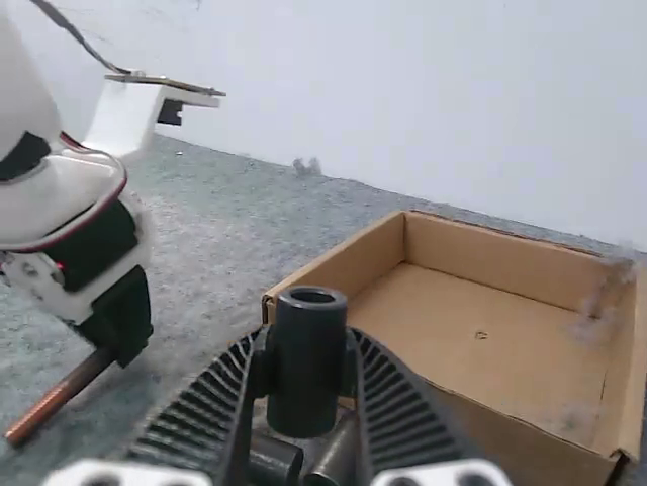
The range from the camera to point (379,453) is 8.0 centimetres.
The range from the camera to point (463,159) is 47.3 centimetres.
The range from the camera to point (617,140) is 40.0 centimetres.
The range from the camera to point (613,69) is 37.9 centimetres.
